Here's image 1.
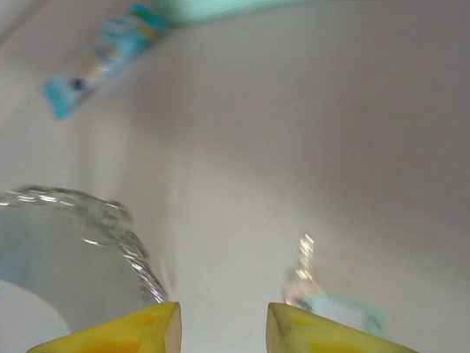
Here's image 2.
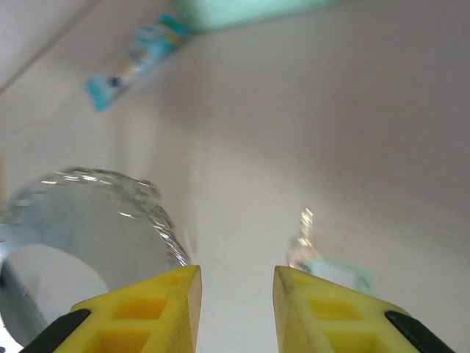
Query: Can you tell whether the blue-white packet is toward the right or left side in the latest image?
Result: left
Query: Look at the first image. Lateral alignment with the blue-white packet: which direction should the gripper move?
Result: left
